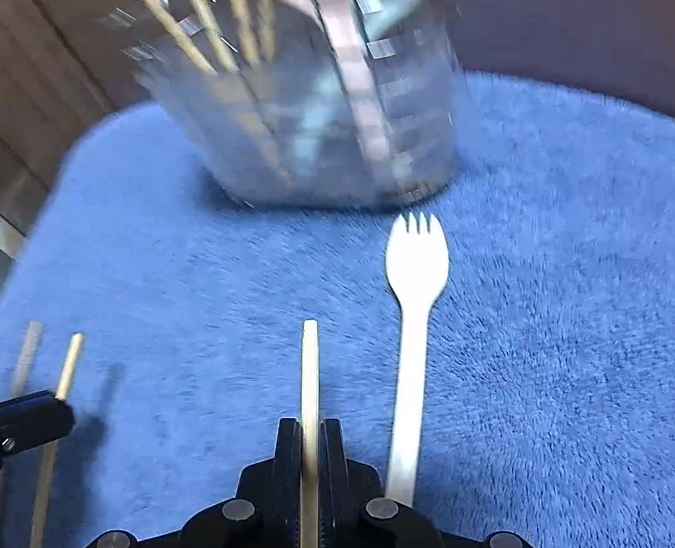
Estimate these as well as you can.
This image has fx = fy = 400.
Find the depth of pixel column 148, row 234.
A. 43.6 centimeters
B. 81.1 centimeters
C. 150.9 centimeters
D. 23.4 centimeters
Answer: D
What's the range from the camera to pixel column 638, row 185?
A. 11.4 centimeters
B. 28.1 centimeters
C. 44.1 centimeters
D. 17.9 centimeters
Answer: D
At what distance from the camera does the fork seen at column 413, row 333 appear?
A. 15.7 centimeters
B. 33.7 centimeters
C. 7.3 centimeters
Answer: A
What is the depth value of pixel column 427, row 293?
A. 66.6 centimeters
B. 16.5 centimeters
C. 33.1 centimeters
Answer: B
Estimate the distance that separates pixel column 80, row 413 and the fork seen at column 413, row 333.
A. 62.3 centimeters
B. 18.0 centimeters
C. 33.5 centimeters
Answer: B
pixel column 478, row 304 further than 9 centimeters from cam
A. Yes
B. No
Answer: A
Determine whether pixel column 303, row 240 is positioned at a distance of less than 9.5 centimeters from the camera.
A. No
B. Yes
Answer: A
